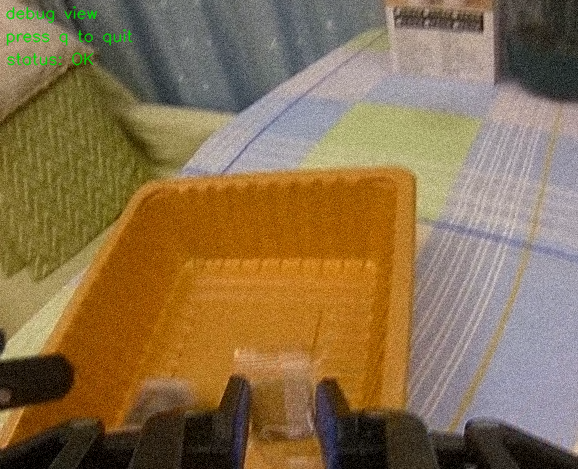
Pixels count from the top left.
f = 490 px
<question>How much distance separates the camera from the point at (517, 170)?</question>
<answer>411 millimetres</answer>
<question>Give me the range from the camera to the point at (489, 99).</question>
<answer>518 millimetres</answer>
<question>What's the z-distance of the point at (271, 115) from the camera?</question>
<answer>577 millimetres</answer>
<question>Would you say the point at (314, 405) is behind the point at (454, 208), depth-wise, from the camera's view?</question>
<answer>no</answer>
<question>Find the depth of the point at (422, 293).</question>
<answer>335 millimetres</answer>
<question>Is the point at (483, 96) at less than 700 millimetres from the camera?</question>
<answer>yes</answer>
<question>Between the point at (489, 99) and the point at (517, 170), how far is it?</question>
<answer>146 millimetres</answer>
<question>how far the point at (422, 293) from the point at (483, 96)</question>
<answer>304 millimetres</answer>
